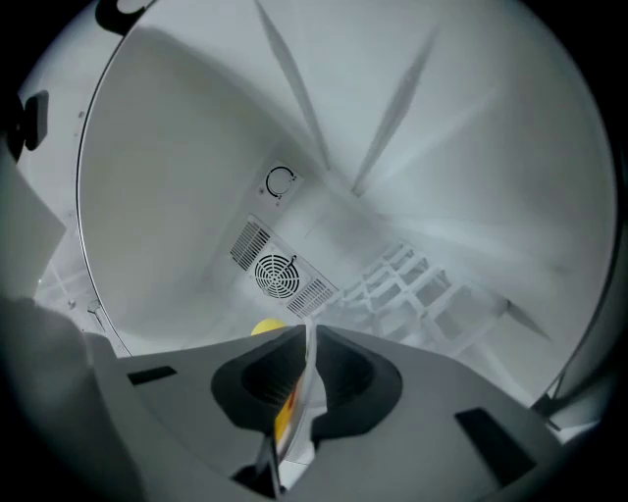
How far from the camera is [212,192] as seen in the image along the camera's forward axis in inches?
6.21

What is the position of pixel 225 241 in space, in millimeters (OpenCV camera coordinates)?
(-152, -18, 245)

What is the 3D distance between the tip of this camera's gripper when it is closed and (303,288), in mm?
129

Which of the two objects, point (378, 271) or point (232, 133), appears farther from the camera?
point (378, 271)

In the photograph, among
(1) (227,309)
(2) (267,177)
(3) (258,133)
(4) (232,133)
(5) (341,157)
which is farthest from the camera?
(1) (227,309)

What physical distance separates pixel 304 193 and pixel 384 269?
5.56 inches

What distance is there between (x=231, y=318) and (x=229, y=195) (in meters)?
0.25

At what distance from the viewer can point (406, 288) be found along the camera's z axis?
0.338ft

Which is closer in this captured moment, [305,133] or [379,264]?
[305,133]

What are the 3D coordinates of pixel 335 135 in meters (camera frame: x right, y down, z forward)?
(0.013, -0.060, 0.065)

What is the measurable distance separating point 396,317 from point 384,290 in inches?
1.49

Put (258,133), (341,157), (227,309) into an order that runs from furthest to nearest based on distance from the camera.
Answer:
(227,309) → (258,133) → (341,157)

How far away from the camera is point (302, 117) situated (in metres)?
0.07

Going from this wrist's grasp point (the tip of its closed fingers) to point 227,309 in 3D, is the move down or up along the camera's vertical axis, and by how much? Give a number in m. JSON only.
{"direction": "down", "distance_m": 0.075}

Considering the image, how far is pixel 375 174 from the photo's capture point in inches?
2.81

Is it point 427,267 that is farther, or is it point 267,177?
point 267,177

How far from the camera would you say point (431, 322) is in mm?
64

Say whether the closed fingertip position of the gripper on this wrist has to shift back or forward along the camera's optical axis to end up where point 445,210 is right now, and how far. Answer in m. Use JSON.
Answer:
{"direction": "back", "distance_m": 0.063}

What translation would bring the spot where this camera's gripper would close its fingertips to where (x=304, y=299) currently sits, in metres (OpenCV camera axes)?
(-0.002, 0.028, 0.137)

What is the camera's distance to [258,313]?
27.7 centimetres

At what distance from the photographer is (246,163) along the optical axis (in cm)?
16.6

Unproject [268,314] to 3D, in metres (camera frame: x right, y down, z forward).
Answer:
(-0.081, 0.122, 0.271)

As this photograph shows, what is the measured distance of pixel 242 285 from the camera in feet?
0.87

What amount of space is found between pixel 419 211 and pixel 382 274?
10.3cm

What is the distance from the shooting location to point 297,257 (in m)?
0.22

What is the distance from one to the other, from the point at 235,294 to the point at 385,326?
277mm

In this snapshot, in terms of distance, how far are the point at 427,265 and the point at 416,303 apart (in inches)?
1.43
